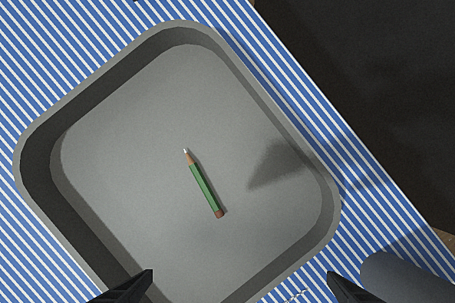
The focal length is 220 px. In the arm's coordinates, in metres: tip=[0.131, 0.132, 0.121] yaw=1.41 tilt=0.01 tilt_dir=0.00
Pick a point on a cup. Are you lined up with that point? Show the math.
Cup: pixel (428, 298)
Going straight down, the gripper lands at: (240, 217)
Offset right in the image ≈ 0.153 m
Offset up in the image ≈ -0.038 m
Image right, in the arm's axes = (cos(yaw), sin(yaw)) = (cos(1.41), sin(1.41)) = (0.160, 0.987)
Image up, in the arm's axes = (-sin(yaw), cos(yaw)) = (-0.987, 0.160)
Move = offset right × image right + offset up × image up = 0.153 × (0.160, 0.987) + (-0.038) × (-0.987, 0.160) = (0.062, 0.145) m
New position = tip + move = (0.131, 0.132) + (0.062, 0.145) = (0.193, 0.277) m
Length of the move = √(0.062² + 0.145²) = 0.158 m
Lined up (within 0.02 m)? 0.158 ≥ 0.02, so no
